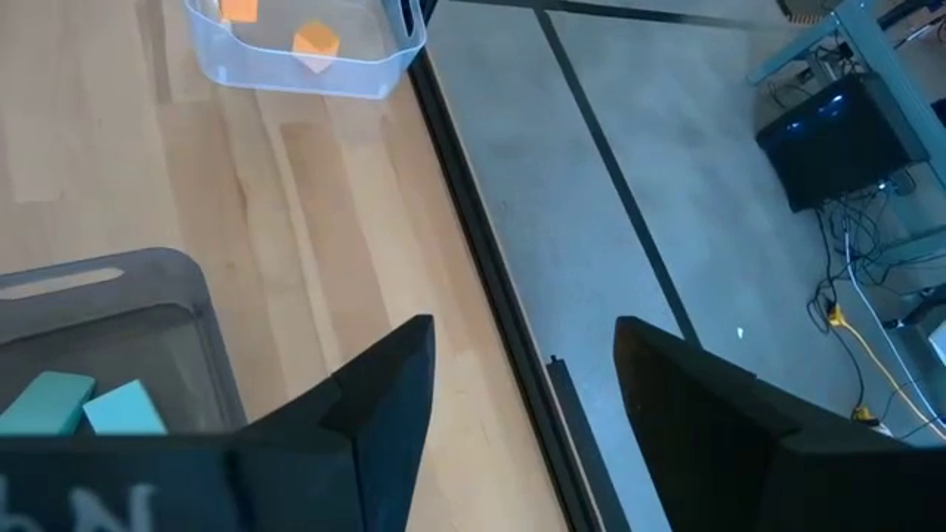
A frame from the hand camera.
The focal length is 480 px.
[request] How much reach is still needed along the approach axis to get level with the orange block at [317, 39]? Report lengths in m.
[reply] around 0.405 meters
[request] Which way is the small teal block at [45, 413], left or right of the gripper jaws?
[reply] left
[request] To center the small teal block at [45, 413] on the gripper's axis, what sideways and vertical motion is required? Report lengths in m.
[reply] 0.263 meters to the left / 0.125 meters down
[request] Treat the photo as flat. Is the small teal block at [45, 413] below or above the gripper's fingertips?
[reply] below
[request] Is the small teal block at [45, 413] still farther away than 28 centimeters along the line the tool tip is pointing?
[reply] no
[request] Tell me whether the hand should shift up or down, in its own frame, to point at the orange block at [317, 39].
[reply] up
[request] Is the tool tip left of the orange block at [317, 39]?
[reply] no
